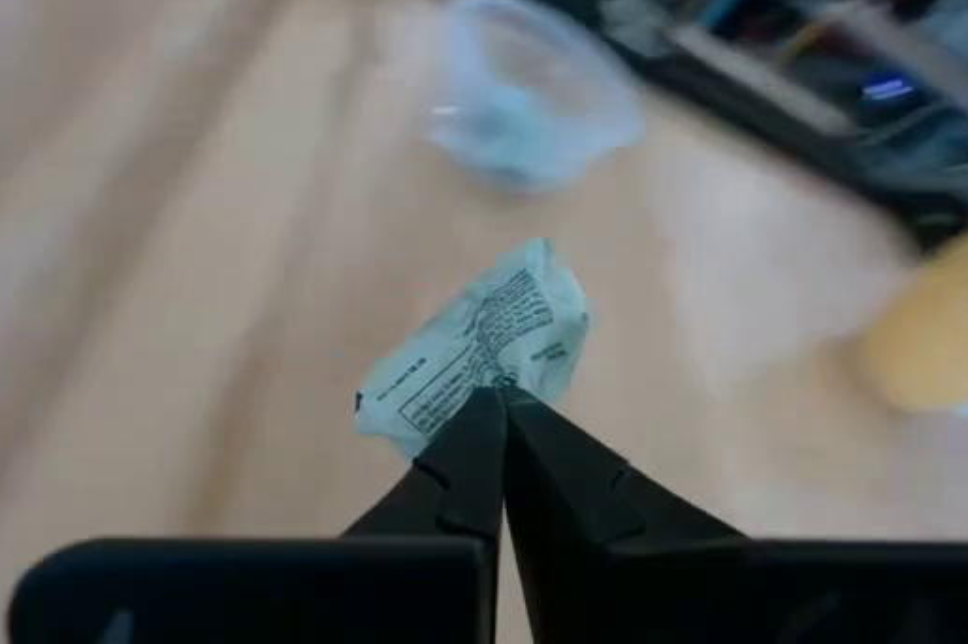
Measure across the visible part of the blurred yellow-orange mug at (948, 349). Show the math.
Actual size ≈ 9.4 cm
Edge pixels: (948, 243), (948, 409)
Size in the image = 409 - 243 = 166 px
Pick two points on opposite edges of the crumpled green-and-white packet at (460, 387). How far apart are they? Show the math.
Actual size ≈ 4.9 cm
Edge pixels: (396, 444), (579, 284)
Size in the image = √((579 - 396)² + (444 - 284)²) = 243 px
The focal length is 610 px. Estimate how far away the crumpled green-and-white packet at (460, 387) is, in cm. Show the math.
Distance = focal length · actual size / size in the image = 610 · 4.9 / 243 = 12.3 cm
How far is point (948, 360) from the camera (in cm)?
32.3
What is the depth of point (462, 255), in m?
0.254
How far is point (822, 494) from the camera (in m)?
0.271
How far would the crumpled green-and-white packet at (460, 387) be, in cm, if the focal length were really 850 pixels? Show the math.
Distance = focal length · actual size / size in the image = 850 · 4.9 / 243 = 17.1 cm
